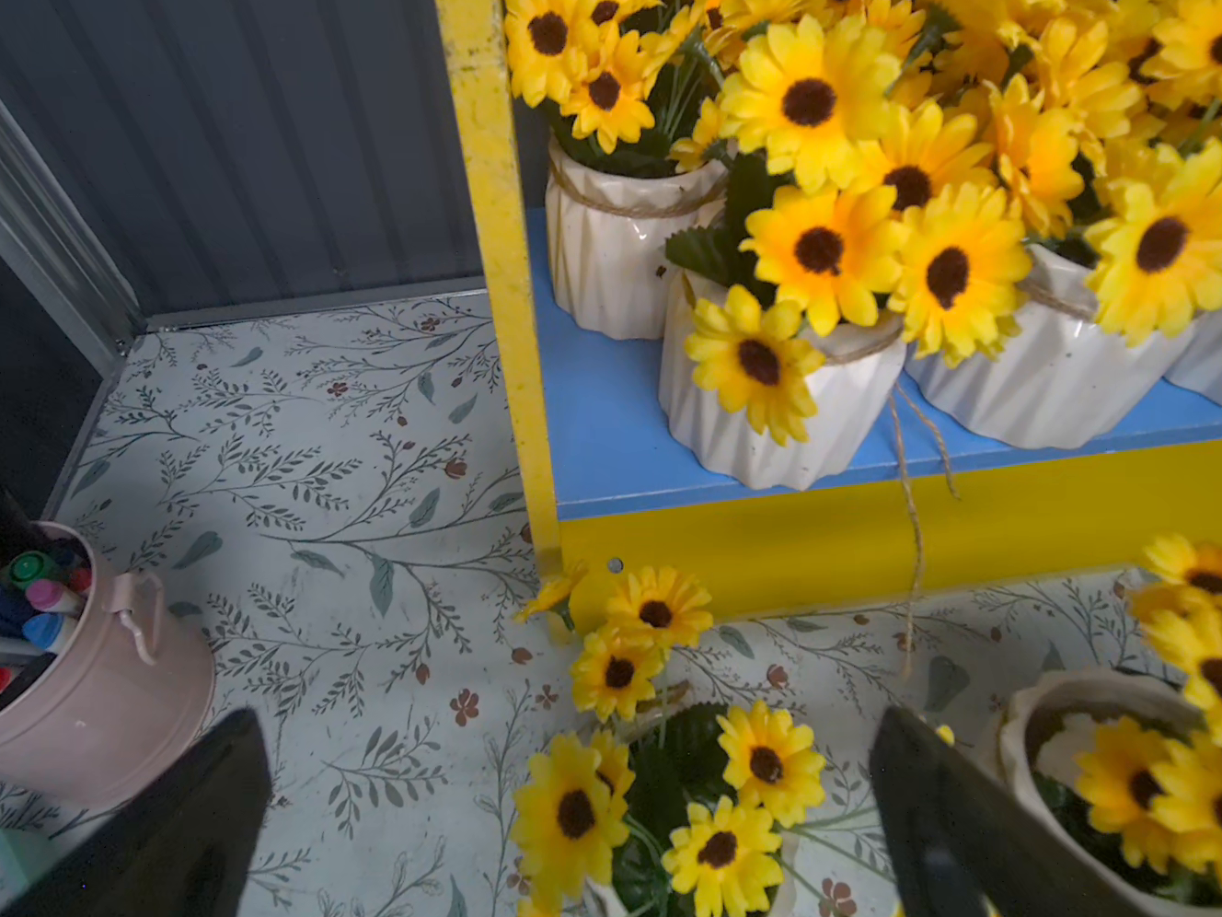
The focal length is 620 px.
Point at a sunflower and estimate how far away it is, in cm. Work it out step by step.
Location: (753, 358)
Endpoints: (687, 339), (805, 380)
Apparent size = √((805 - 687)² + (380 - 339)²) = 125 px
Physical size ≈ 3.0 cm
Depth = focal length · physical size / apparent size = 620 · 3.0 / 125 = 14.9 cm
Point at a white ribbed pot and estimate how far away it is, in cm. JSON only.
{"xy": [863, 351], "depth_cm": 20.2}
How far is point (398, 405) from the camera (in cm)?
47.4
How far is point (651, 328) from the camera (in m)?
0.30
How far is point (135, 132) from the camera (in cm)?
46.6
